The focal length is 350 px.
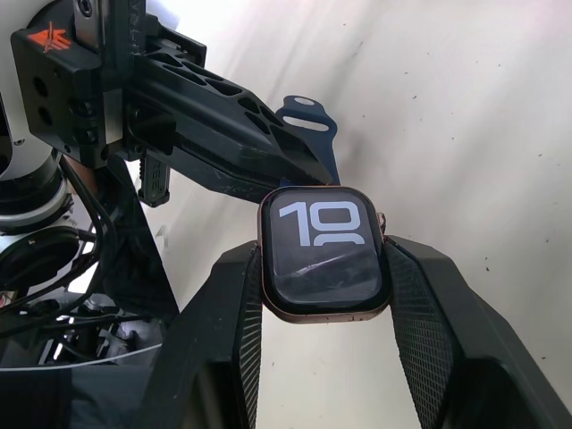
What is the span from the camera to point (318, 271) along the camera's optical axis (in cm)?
9.3

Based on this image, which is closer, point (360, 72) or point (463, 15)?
point (463, 15)

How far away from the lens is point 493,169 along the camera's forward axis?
13.1 centimetres

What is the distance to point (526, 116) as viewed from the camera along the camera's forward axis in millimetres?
128

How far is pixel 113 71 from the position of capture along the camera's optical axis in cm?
11.0

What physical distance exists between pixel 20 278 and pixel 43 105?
23.5 cm

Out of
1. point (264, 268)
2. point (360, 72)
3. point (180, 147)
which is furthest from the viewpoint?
point (360, 72)

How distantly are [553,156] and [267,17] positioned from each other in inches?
11.75

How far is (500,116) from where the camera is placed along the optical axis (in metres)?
0.135

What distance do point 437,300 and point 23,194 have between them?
0.875 ft

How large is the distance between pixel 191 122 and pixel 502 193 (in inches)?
4.39

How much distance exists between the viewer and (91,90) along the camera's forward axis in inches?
4.22

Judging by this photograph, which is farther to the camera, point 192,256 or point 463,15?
point 192,256

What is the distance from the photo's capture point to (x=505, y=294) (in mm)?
116

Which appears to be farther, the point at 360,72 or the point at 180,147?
the point at 360,72

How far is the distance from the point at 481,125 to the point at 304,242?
96 millimetres

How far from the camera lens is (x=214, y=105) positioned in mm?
109

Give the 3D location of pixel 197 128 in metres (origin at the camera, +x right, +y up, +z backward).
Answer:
(-0.027, 0.027, -0.111)

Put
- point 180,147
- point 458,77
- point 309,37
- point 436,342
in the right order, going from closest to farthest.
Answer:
1. point 436,342
2. point 180,147
3. point 458,77
4. point 309,37

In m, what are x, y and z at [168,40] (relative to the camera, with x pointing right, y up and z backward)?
(-0.046, 0.069, -0.138)

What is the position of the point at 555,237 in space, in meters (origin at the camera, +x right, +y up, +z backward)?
(0.086, -0.007, -0.111)

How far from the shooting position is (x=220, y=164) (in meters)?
0.115
